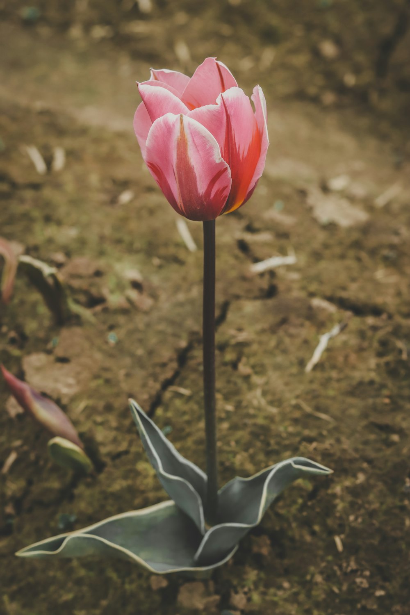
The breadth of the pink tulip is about 5 cm.
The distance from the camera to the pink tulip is 26 cm.
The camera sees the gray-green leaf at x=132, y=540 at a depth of 34 cm.
